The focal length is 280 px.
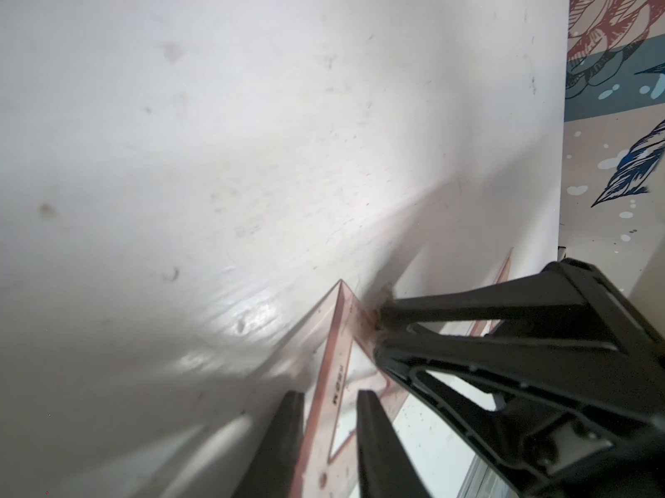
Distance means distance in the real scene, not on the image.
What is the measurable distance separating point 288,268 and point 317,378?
0.044 m

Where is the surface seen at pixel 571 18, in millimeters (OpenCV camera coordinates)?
(375, -339, 433)

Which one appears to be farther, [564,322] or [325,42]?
[564,322]

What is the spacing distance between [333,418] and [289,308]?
0.172 ft

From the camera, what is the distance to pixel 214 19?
6.6 centimetres

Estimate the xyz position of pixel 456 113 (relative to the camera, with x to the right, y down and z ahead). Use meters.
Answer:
(0.074, -0.075, 0.165)

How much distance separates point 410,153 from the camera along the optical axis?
0.132 meters

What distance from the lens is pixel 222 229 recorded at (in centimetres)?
7.4

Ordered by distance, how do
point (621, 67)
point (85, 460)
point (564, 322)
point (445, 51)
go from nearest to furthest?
point (85, 460), point (564, 322), point (445, 51), point (621, 67)

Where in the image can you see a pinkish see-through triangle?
(341,333)

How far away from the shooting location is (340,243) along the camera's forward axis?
0.348ft

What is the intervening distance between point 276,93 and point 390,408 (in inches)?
5.62

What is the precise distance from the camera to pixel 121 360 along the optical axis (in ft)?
0.205

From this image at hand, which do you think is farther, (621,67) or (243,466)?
(621,67)

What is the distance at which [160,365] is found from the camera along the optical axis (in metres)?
0.068

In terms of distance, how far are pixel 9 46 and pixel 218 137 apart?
0.116ft

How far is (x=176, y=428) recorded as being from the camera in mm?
73

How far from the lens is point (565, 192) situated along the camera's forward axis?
0.520 metres
